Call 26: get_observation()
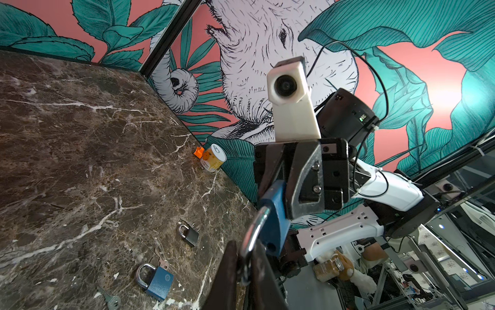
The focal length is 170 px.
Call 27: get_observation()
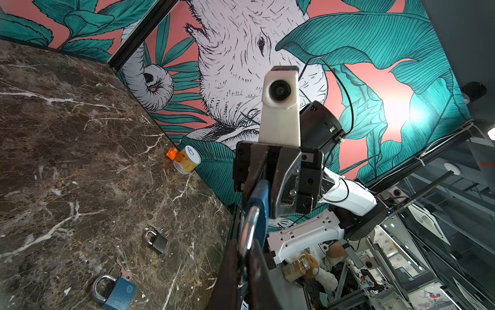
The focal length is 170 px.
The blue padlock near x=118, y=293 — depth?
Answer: About 26.9 centimetres.
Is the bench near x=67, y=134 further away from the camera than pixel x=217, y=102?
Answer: No.
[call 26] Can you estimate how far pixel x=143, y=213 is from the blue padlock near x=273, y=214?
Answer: About 34.2 centimetres.
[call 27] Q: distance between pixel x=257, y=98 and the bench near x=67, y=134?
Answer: About 55.6 centimetres.
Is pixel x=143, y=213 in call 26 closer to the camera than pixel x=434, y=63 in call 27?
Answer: Yes.
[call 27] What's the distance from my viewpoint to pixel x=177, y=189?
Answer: About 54.2 centimetres.
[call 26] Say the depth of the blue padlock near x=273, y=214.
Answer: About 11.1 centimetres.
